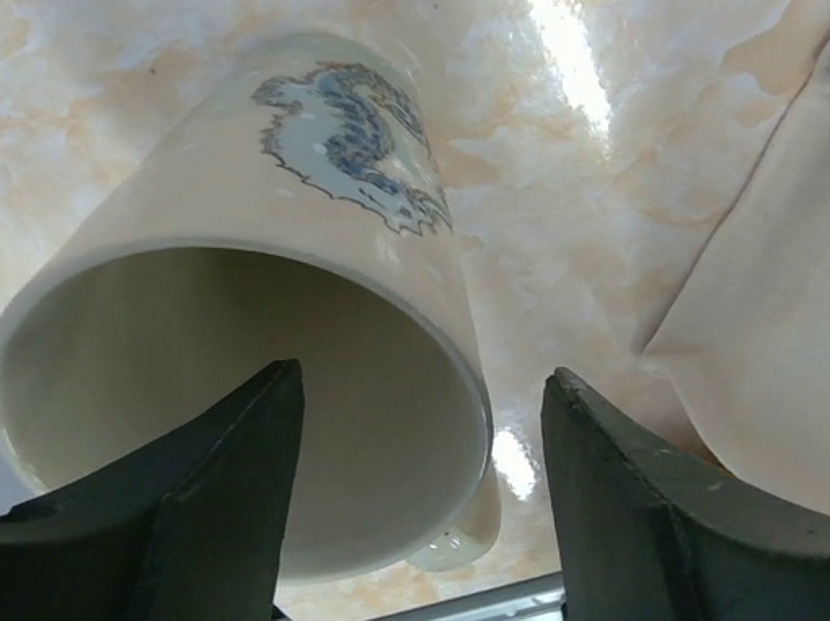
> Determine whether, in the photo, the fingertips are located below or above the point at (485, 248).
Below.
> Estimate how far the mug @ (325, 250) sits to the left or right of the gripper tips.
Left: 1.4 cm.
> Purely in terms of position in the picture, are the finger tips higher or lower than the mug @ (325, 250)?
Lower.
